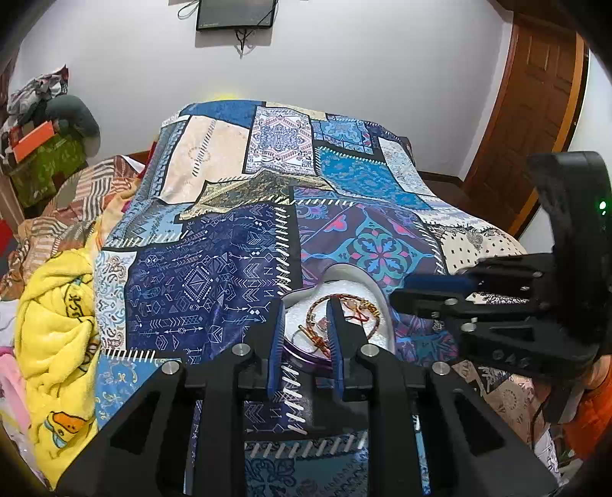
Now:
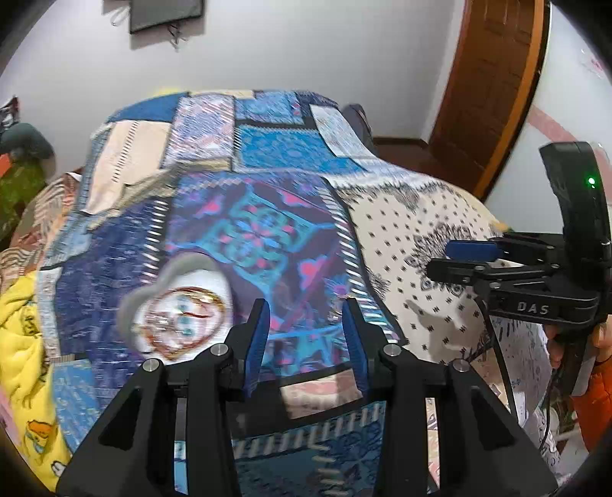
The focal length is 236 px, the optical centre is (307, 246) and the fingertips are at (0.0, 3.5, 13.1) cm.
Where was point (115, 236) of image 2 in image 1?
[234, 233]
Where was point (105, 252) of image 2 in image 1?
[223, 248]
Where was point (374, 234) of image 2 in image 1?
[456, 267]
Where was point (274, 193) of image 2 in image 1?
[386, 221]
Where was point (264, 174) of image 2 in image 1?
[367, 201]
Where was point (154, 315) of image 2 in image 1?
[316, 317]
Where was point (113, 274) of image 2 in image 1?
[238, 272]
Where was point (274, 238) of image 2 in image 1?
[395, 261]
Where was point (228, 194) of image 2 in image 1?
[347, 214]
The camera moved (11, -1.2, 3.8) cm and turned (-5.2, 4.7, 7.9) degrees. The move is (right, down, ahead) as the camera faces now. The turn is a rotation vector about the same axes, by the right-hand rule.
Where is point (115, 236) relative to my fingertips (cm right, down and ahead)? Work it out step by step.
Same point in image 1: (234, 233)
Lens distortion: too large to triangulate
Depth ≈ 19.5 cm
Right of the camera ≈ -21.1 cm
Down from the camera ≈ -1.1 cm
Offset = (right, down, depth) − fingertips = (-21.1, -1.1, 19.5) − (0.0, 3.5, 13.1) = (-21.1, -4.6, 6.4) cm
If I closed now, would that point be between the fingertips? no
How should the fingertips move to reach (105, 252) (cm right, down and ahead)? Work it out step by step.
Same point in image 1: (223, 248)
Lens distortion: too large to triangulate
Depth ≈ 18.1 cm
Right of the camera ≈ -21.3 cm
Down from the camera ≈ 0.6 cm
Offset = (right, down, depth) − fingertips = (-21.3, 0.6, 18.1) − (0.0, 3.5, 13.1) = (-21.3, -2.9, 5.0) cm
If I closed now, would that point be between the fingertips? no
